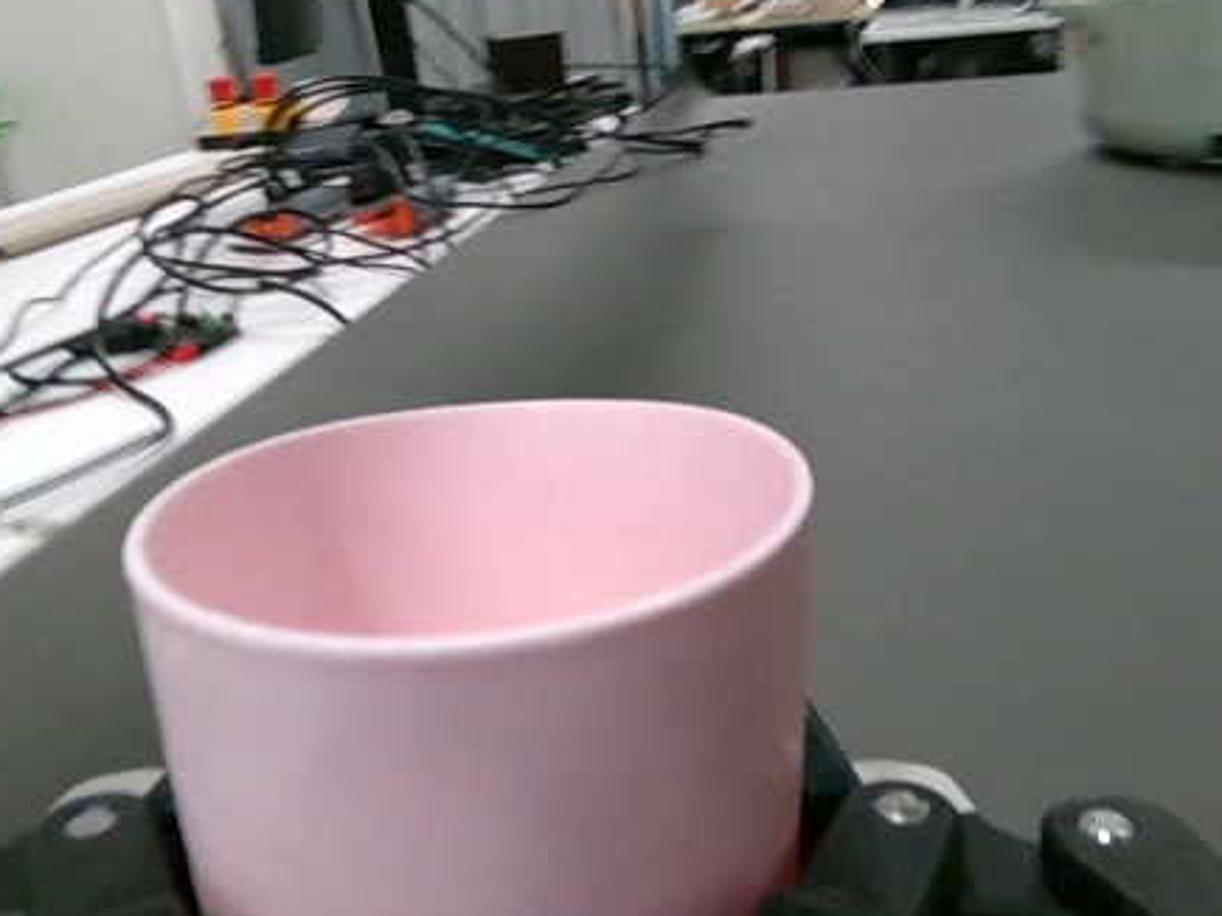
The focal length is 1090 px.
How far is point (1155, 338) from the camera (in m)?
0.493
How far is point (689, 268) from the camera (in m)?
0.694
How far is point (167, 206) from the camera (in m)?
1.166
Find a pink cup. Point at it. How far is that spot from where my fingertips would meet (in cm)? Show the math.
Where the fingertips would meet: at (533, 746), depth ≈ 16.4 cm
Pink cup: at (476, 653), depth ≈ 8.2 cm
Ahead = object depth - fingertip depth = 8.2 - 16.4 = -8.2 cm
Right of the fingertips ≈ 0.1 cm
Down from the fingertips ≈ -3.8 cm
Distance = √(ahead² + right² + down²) = √((-8.2)² + 0.1² + (-3.8)²) = 9.0 cm
